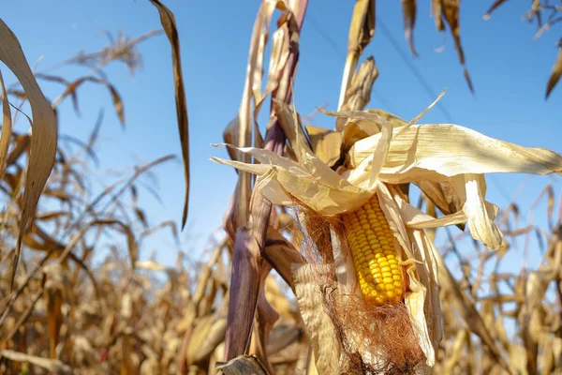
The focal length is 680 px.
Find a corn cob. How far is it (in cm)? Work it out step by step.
Position in the image: (375, 254)
Opposite edges: (363, 204), (388, 304)
Span in pixels = sqrt((388 - 363)**2 + (304 - 204)**2) = 103 px
True span ~ 10.5 cm
Distance = focal length * true span / span in pixels = 680 * 10.5 / 103 = 69.3 cm
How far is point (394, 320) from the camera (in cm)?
67.3
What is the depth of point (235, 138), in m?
0.861
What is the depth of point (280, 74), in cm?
87.2
